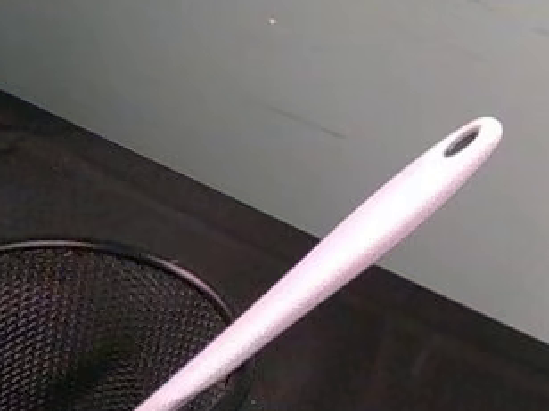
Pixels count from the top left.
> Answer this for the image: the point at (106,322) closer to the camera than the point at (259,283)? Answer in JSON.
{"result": true}
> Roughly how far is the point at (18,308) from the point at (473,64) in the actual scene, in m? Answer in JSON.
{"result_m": 0.544}
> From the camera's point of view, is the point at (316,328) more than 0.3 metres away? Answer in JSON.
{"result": true}
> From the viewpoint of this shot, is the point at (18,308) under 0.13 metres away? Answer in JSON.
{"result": false}
